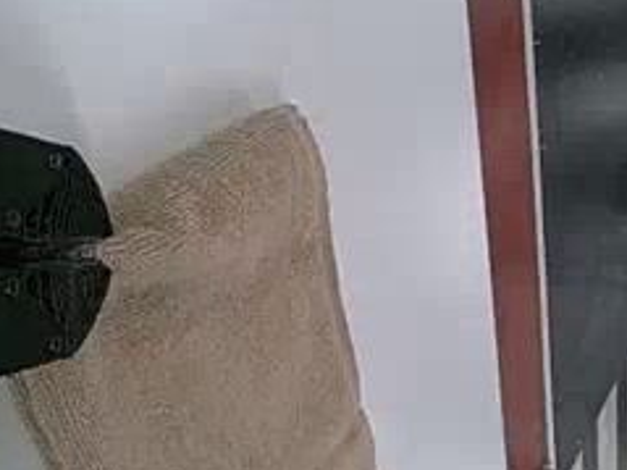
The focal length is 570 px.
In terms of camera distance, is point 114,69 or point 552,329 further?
point 552,329

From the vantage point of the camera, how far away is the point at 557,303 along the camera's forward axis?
10.915ft

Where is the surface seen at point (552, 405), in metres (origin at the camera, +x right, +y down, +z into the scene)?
(1.402, 1.006, 3.331)

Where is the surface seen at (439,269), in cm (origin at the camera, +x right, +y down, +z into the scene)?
(10.0, 2.8, 45.7)

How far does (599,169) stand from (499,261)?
1.781m

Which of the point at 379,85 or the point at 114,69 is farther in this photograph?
the point at 379,85

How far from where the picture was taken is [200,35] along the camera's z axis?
0.274 m

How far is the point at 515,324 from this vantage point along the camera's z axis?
2804mm

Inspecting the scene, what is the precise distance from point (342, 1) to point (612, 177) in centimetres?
443.6

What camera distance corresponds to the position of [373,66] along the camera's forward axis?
378mm

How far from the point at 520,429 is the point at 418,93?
292.6 centimetres

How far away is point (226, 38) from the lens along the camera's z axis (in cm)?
28.7

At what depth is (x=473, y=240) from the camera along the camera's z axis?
19.48 inches

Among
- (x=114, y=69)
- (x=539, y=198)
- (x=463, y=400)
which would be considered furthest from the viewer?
(x=539, y=198)

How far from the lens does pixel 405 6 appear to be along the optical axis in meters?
0.398

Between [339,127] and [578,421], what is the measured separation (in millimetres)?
4103

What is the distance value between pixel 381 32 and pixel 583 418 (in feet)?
13.737

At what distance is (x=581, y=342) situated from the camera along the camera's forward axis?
3.761 m

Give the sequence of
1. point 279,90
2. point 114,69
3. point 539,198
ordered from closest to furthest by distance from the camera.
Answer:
point 114,69, point 279,90, point 539,198

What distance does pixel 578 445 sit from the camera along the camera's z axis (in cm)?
383.9

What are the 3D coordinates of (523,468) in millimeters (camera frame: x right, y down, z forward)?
(1120, 1250, 3009)

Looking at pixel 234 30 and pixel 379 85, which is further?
pixel 379 85

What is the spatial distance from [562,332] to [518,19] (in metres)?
1.831
